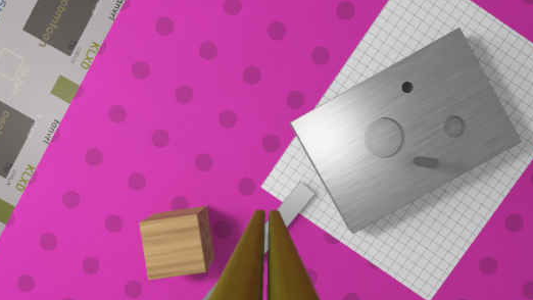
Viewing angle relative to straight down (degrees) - 2°
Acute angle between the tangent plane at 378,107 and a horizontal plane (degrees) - 0°
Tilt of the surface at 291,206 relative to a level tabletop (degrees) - 0°
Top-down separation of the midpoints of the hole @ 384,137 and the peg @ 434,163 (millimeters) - 37 millimeters
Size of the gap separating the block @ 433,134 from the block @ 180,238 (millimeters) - 112 millimeters
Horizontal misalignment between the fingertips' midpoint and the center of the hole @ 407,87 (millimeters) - 142 millimeters
